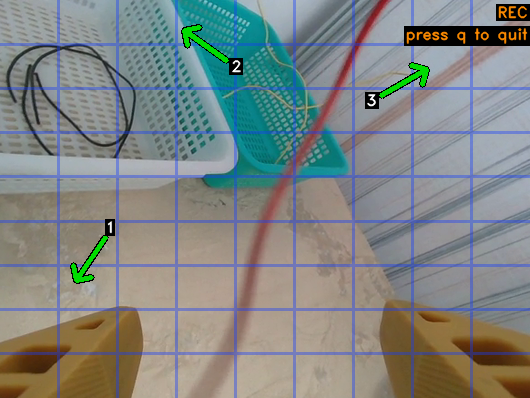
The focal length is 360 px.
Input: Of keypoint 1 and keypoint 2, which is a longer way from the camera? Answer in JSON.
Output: {"value": "keypoint 2"}
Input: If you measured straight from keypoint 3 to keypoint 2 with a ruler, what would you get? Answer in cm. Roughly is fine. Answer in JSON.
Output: {"value_cm": 52}
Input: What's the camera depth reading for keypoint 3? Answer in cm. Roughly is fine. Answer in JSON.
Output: {"value_cm": 73}
